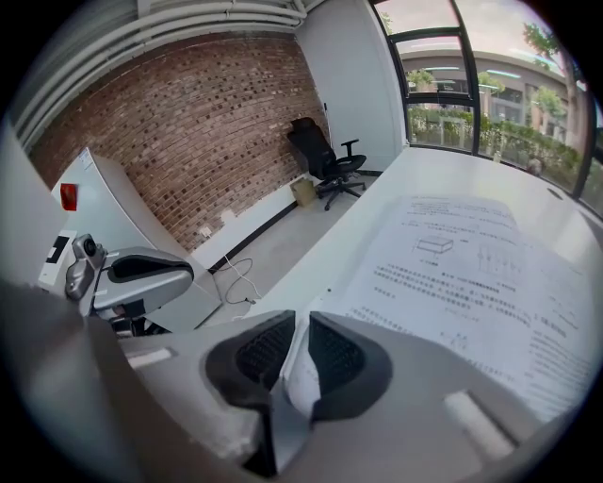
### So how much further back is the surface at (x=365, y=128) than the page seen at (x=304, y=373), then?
147.1 cm farther.

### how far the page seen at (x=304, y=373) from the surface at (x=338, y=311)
That's roughly 6.5 cm.

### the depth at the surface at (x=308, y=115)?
It's about 163.2 cm away.

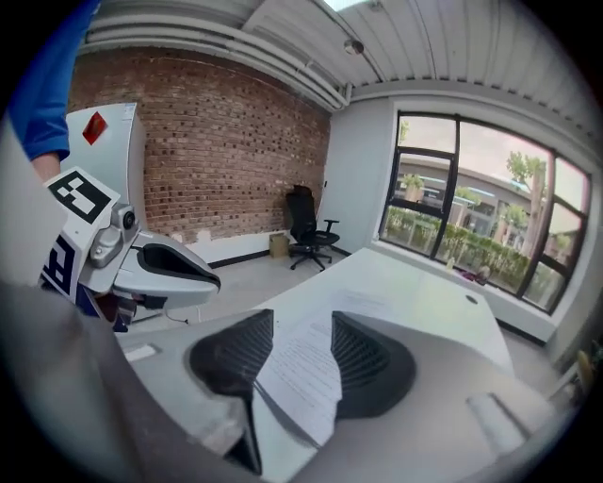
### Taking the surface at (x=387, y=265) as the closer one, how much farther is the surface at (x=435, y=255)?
The surface at (x=435, y=255) is 109.5 cm farther back.

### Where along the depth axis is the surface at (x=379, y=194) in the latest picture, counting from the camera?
191.3 cm, roughly.

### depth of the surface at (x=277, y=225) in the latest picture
The camera is 216.1 cm from the surface at (x=277, y=225) in the latest picture.

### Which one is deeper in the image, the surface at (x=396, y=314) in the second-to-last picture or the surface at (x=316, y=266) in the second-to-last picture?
The more distant is the surface at (x=316, y=266) in the second-to-last picture.

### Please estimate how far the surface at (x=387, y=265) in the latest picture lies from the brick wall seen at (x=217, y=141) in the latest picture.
Around 183.8 cm, point to point.

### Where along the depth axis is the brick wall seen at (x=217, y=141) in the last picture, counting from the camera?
It's 120.7 cm away.

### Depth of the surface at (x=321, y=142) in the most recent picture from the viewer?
It's roughly 216.6 cm from the lens.

